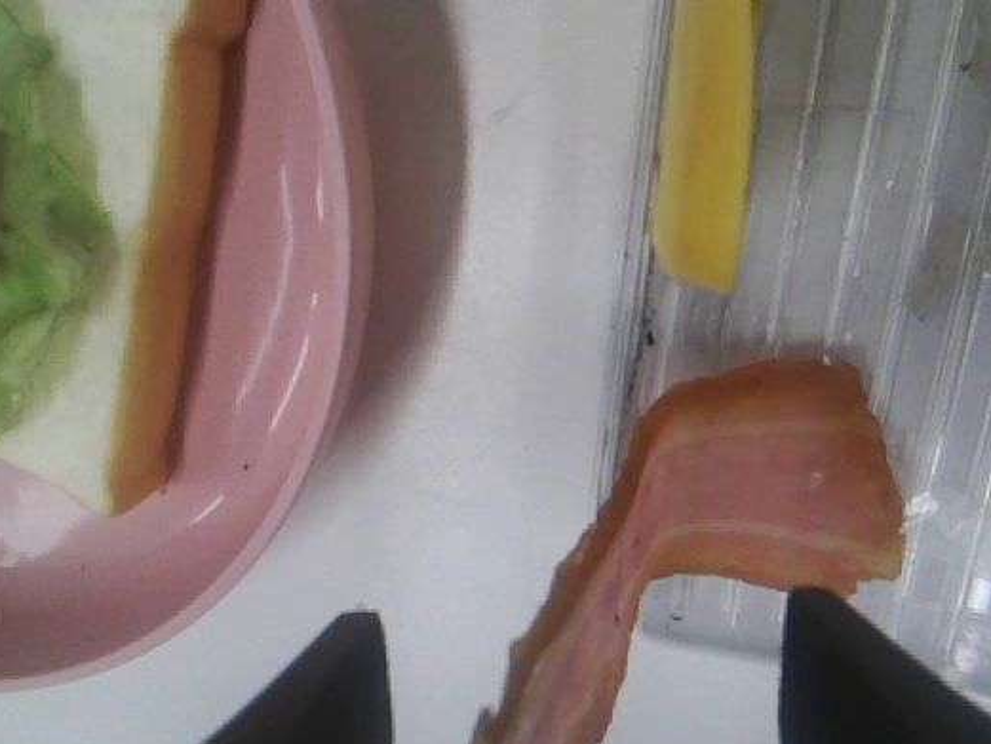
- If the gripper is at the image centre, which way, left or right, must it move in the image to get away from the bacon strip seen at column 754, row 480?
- Left.
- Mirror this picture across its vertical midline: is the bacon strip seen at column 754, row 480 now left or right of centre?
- Left.
